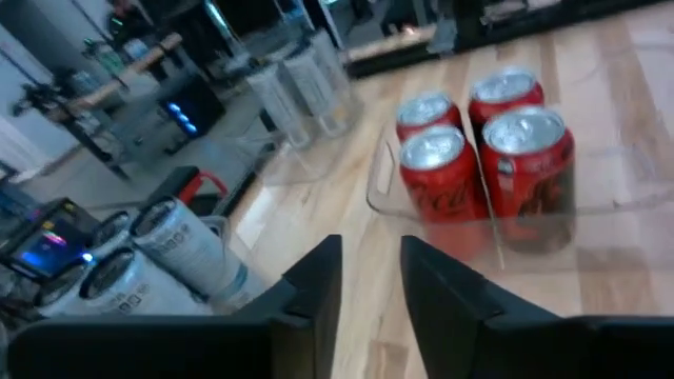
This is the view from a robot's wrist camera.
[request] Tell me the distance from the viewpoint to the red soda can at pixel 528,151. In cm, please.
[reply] 24.2 cm
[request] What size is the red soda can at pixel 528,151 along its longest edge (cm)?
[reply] 11.8 cm
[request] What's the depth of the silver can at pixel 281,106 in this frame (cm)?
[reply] 58.5 cm
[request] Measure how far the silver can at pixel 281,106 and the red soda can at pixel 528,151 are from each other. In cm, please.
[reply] 43.2 cm
